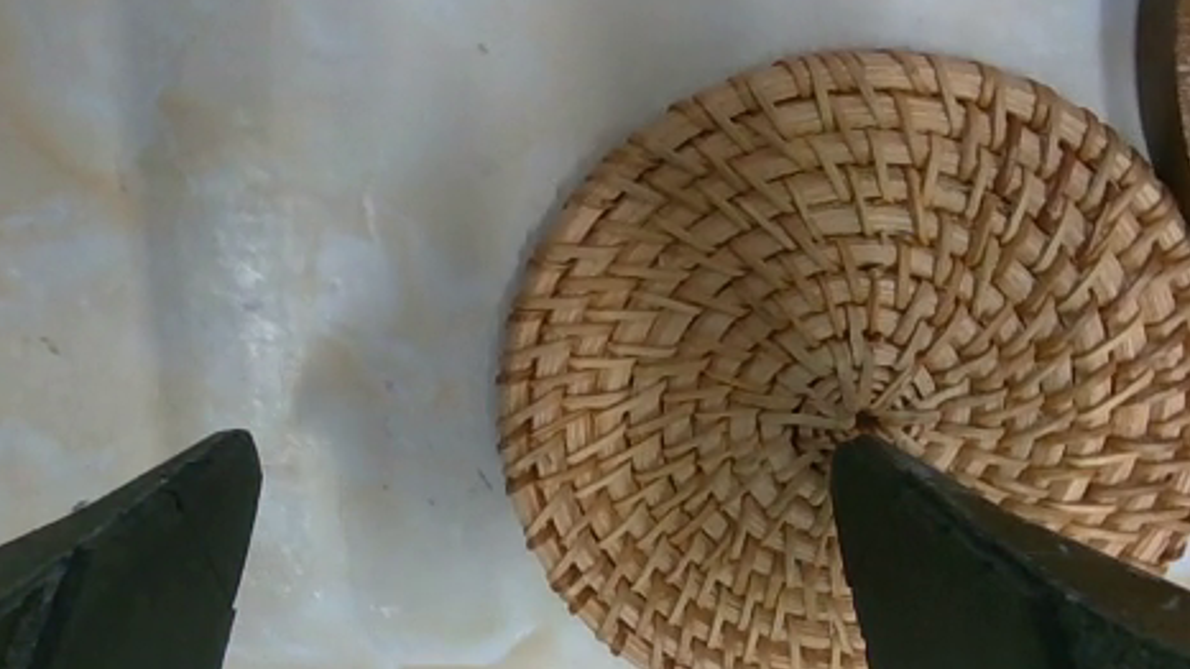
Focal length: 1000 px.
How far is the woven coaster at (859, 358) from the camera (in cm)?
14.4
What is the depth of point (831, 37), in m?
0.14
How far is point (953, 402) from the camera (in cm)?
14.6
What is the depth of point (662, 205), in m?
0.14
